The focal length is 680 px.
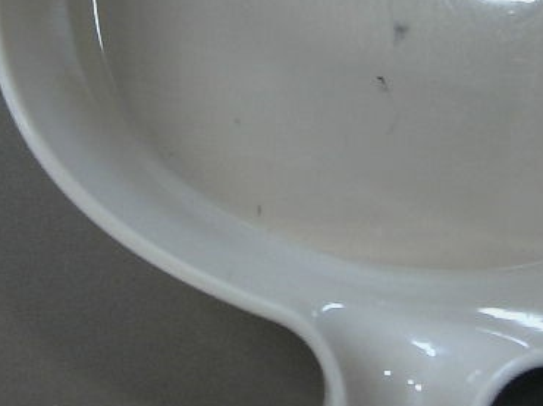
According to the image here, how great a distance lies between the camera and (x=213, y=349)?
19.6cm

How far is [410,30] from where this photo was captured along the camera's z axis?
203mm

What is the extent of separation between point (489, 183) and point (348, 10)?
2.65 inches

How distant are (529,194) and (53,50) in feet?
0.47

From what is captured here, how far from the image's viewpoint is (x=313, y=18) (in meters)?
0.20

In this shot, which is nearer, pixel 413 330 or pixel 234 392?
pixel 413 330

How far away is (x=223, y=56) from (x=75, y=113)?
0.04m

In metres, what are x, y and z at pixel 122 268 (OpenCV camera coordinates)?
(-0.042, 0.018, 0.197)

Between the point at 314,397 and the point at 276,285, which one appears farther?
the point at 314,397

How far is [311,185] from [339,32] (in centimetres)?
4.7

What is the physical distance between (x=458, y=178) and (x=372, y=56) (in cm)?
4.5

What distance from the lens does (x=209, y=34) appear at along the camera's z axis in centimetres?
20.1

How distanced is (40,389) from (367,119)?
0.389 feet

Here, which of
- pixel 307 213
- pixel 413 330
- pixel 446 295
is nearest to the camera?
pixel 413 330

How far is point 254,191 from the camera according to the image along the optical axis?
0.20 metres

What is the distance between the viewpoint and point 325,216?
19.8 centimetres

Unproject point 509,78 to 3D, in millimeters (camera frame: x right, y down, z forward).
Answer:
(73, -38, 202)

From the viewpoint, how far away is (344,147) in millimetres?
200

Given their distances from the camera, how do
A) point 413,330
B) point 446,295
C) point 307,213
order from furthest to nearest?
point 307,213 → point 446,295 → point 413,330

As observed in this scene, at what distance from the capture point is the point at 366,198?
199mm

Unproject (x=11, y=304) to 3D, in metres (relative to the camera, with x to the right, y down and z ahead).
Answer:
(-0.071, 0.028, 0.196)

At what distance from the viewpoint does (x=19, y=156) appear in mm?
199

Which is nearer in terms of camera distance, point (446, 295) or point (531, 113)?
point (446, 295)
